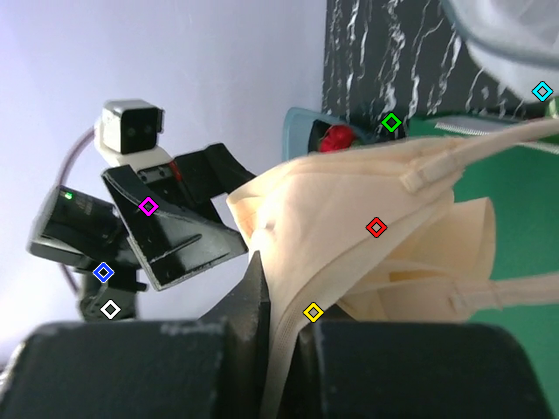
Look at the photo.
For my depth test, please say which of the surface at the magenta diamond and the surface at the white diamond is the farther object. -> The surface at the white diamond
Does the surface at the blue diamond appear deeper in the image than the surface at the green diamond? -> No
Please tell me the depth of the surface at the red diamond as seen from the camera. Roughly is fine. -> 105 millimeters
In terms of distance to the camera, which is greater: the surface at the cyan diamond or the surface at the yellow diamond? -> The surface at the cyan diamond
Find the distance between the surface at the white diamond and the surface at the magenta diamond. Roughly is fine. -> 186 millimeters
